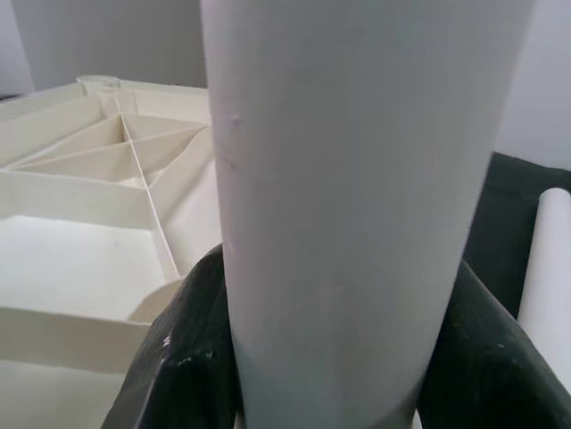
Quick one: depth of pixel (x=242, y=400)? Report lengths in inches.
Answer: 2.6 in
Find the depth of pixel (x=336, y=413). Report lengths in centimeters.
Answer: 5.9 cm
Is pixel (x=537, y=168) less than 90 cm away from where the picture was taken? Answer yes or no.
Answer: Yes
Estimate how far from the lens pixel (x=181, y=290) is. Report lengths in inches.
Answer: 2.7 in
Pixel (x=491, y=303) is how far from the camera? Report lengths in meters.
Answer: 0.061 m
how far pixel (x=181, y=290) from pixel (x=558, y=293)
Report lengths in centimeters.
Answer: 28.1 cm
